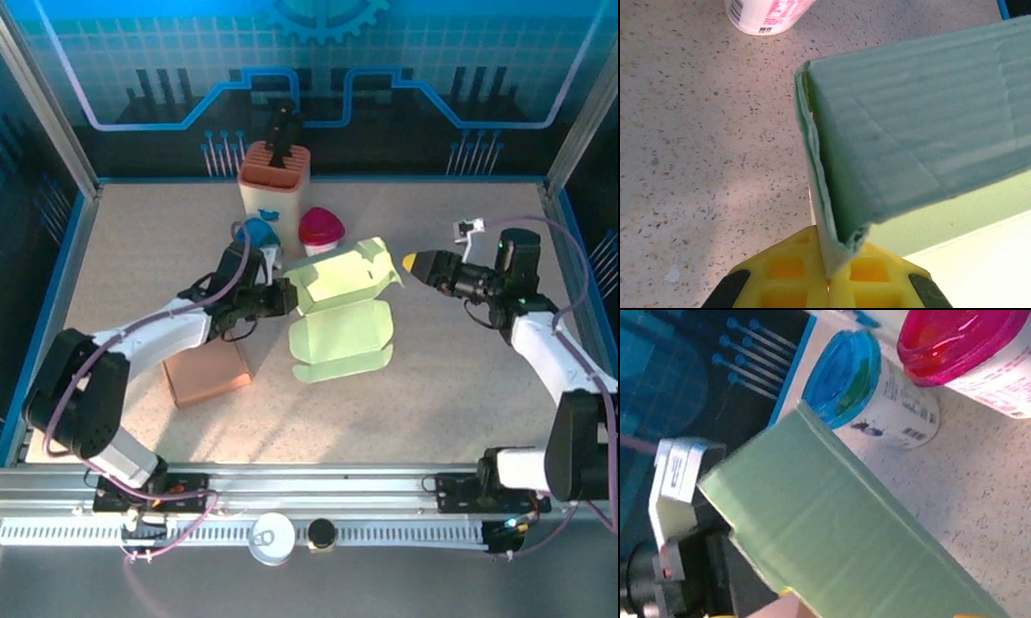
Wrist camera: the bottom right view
(1) How far back from the lens is point [973, 393]?
Solution: 32.5 centimeters.
(2) Estimate the camera's range to the pink-lidded cup at [965, 313].
Solution: 27.3 centimeters.
(3) How far away does the blue-lidded cup at [842, 377] sit from the point where this was shot?
Solution: 39.9 centimeters.
